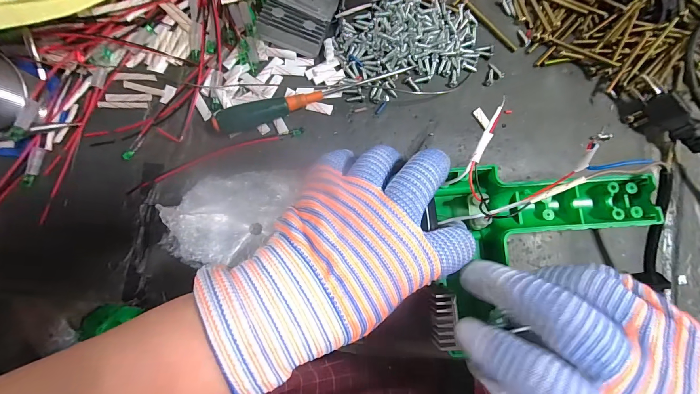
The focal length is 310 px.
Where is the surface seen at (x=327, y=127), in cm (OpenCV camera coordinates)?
(-1.7, -5.1, 22.9)

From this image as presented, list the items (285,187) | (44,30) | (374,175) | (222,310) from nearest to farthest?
(222,310), (374,175), (285,187), (44,30)

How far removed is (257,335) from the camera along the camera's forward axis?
0.134 meters

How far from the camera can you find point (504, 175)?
236 millimetres

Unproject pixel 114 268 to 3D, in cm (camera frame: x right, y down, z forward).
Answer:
(-15.7, 4.7, 20.7)

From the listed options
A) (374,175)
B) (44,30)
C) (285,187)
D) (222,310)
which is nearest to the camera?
(222,310)

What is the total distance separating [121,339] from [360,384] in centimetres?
21.6

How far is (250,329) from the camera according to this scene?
0.435 ft

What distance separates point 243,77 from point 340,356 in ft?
0.850

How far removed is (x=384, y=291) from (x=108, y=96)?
0.761 ft

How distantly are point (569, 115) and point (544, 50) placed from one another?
0.189ft

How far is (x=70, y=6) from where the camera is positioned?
19.6 centimetres

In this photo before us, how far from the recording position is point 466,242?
0.167 m

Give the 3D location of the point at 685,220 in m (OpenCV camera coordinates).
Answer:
(0.267, 0.019, 0.248)

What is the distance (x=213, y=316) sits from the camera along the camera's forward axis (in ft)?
0.430

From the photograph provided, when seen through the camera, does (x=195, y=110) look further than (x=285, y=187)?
Yes

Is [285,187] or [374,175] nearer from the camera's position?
[374,175]

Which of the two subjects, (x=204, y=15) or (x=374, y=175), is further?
(x=204, y=15)

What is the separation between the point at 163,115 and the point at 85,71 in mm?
61

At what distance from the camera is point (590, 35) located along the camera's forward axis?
254 mm

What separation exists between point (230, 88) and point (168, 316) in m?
0.153

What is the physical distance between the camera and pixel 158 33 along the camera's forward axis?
225mm

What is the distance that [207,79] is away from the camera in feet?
0.729
